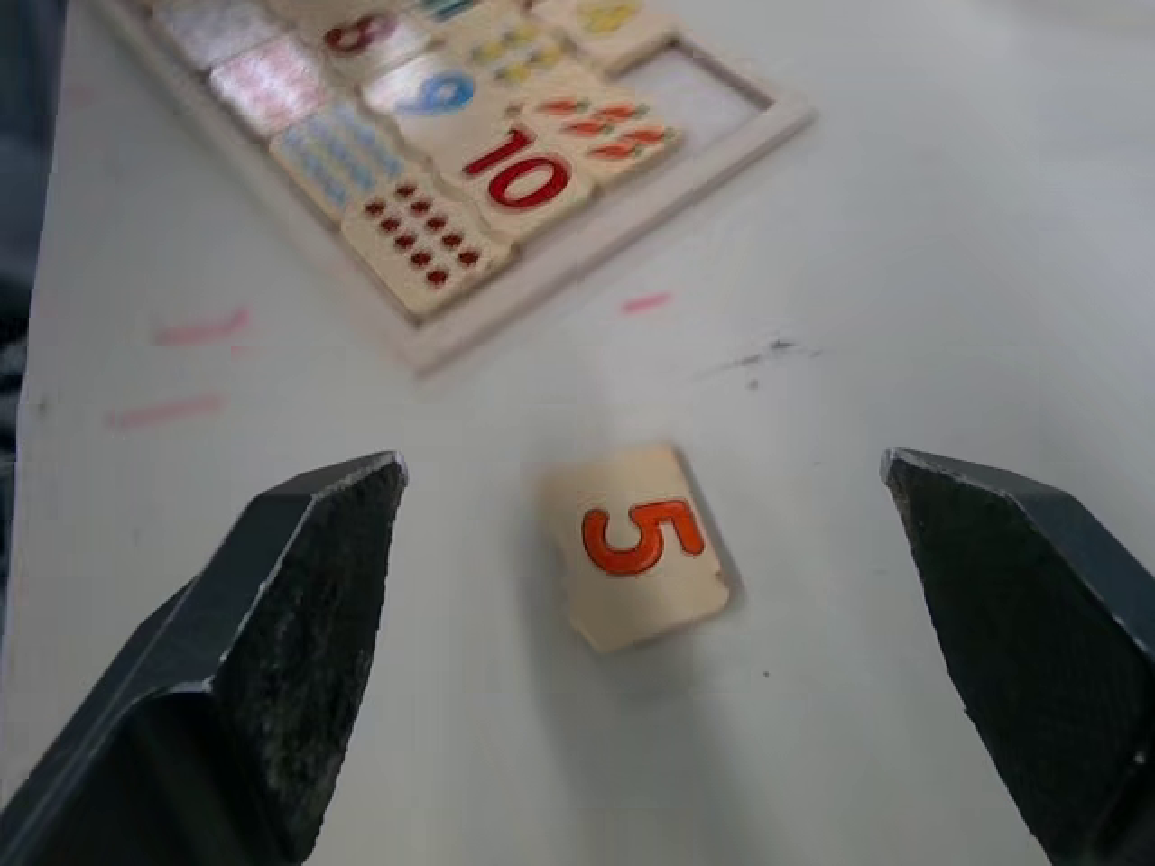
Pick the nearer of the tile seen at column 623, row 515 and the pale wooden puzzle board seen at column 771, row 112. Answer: The tile
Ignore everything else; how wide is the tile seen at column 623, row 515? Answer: 0.028 m
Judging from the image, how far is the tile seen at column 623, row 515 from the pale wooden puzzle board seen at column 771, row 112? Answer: 0.121 m
